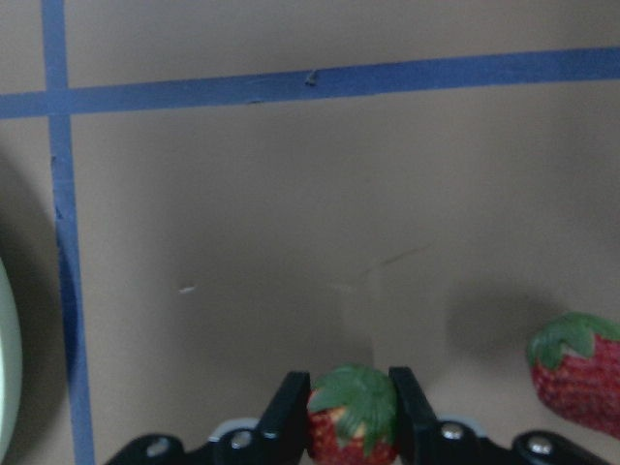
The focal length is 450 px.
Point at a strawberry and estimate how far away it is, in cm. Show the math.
Position in the image: (352, 404)
Endpoints: (308, 415), (395, 414)
Apparent size = sqrt((395 - 308)^2 + (415 - 414)^2) = 87 px
True size: about 2.6 cm
Depth = focal length * true size / apparent size = 450 * 2.6 / 87 = 13.4 cm
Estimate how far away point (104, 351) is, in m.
0.18
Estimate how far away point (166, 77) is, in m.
0.16
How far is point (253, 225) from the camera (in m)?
0.16
